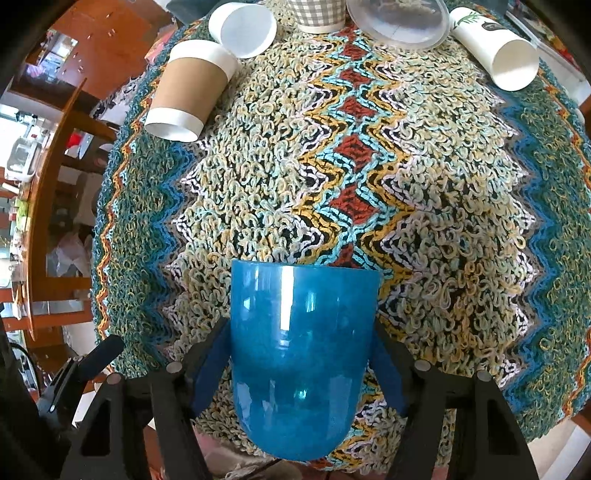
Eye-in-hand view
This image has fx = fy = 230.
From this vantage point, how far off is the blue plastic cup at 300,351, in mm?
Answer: Around 83 millimeters
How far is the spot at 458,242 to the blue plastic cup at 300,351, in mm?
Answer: Around 109 millimeters
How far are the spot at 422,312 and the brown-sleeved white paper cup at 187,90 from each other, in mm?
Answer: Around 225 millimeters
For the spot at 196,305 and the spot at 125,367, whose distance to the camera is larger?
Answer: The spot at 125,367
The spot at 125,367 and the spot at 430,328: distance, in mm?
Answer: Around 304 millimeters
